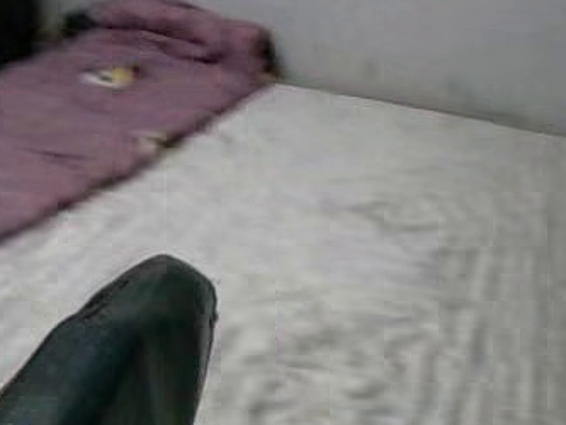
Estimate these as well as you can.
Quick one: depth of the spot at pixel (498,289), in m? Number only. 0.844
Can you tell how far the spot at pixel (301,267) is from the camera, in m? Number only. 0.876
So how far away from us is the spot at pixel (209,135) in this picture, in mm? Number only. 1271
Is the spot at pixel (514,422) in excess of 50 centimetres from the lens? yep
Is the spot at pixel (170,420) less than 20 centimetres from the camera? yep
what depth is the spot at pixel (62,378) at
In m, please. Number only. 0.069
